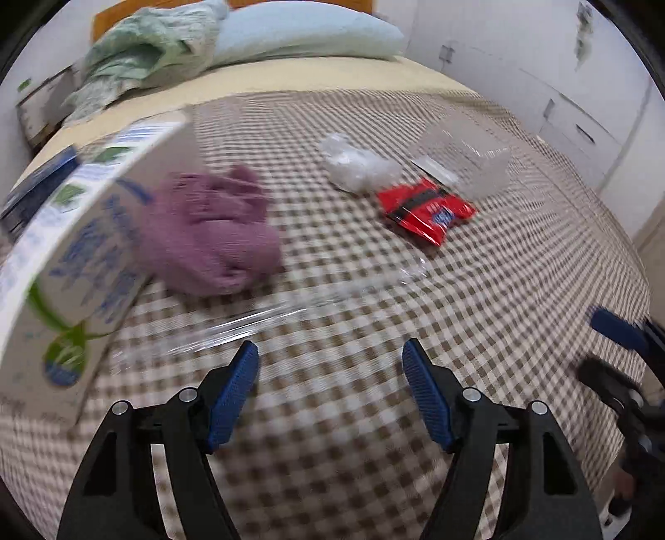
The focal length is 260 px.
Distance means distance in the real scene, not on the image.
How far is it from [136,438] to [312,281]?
5.13 inches

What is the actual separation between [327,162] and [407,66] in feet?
3.336

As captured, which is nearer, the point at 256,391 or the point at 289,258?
the point at 256,391

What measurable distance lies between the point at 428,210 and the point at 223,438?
21.3cm

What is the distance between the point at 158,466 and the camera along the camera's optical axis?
0.084 metres

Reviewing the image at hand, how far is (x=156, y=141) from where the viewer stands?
0.108m

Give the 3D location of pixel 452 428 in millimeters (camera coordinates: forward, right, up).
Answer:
(63, 39, -46)

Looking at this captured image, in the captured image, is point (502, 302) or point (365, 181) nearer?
point (502, 302)

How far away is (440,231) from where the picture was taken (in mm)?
193

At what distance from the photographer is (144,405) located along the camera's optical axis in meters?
0.102

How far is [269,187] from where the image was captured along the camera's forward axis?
21.1 cm

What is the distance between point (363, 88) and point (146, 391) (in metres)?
0.618

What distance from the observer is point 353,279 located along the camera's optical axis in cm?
16.6

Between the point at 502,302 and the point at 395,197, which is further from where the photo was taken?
the point at 395,197

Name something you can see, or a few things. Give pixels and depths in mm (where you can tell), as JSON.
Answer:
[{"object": "checked bedspread", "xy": [332, 415], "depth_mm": 118}, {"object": "red snack wrapper", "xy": [423, 207], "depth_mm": 205}, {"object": "purple cloth", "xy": [212, 232]}, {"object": "printed milk carton box", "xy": [75, 249]}, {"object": "clear plastic bag", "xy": [465, 158]}]

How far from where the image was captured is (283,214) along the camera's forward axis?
0.632 ft

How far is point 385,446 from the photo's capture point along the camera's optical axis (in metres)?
0.111

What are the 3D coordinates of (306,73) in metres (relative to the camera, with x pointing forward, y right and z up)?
(0.510, -0.056, 0.540)
